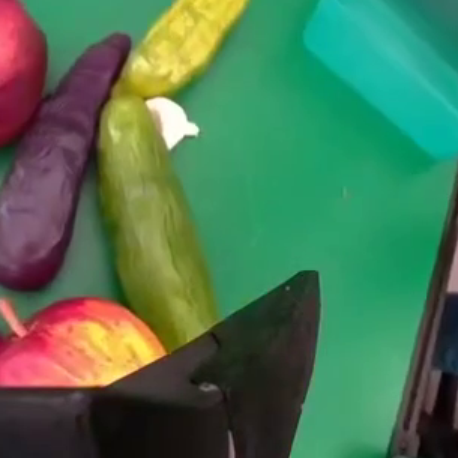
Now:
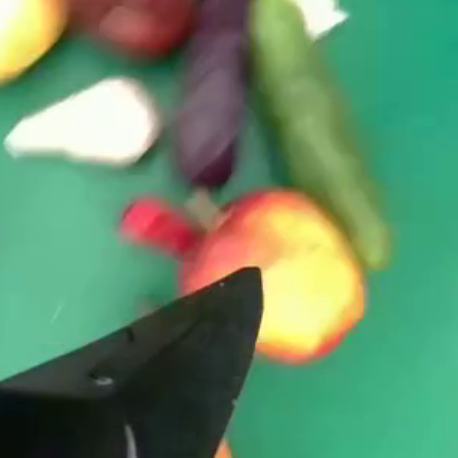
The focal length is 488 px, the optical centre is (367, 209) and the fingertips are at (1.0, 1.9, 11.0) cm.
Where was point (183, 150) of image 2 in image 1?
out of view
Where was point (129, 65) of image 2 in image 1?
out of view
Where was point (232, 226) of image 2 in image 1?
[37, 337]
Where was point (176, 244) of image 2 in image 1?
out of view
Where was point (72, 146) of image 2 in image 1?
out of view
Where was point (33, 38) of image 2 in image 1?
out of view
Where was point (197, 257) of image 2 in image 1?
out of view
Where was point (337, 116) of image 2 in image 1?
[178, 224]
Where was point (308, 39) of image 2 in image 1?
[162, 145]
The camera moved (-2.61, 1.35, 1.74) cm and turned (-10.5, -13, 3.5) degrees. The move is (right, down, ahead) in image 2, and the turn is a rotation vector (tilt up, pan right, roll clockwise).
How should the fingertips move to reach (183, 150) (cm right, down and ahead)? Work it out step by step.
In image 1: out of view, so can't triangulate
Depth ~ 24.7 cm
Right of the camera = (x - centre x) * depth / focal length = (183 - 367) * 24.7 / 488 = -9.3 cm
Down from the camera = (y - centre y) * depth / focal length = (150 - 209) * 24.7 / 488 = -3.0 cm
Offset = (right, down, depth) - fingertips = (-9.3, -3.0, 24.7) - (1.0, 1.9, 11.0) = (-10.3, -4.9, 13.7) cm
Between the fingers? no
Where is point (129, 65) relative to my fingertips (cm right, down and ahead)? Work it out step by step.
In image 1: out of view, so can't triangulate
Depth ~ 26.6 cm
Right of the camera = (x - centre x) * depth / focal length = (129 - 367) * 26.6 / 488 = -13.0 cm
Down from the camera = (y - centre y) * depth / focal length = (65 - 209) * 26.6 / 488 = -7.8 cm
Offset = (right, down, depth) - fingertips = (-13.0, -7.8, 26.6) - (1.0, 1.9, 11.0) = (-14.0, -9.7, 15.6) cm
Between the fingers? no
